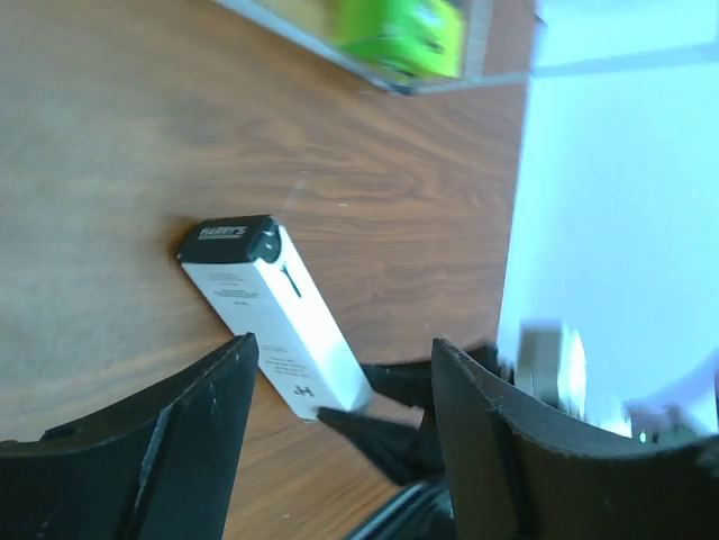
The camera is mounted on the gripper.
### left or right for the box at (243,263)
left

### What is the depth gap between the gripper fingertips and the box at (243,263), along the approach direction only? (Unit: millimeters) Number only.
74

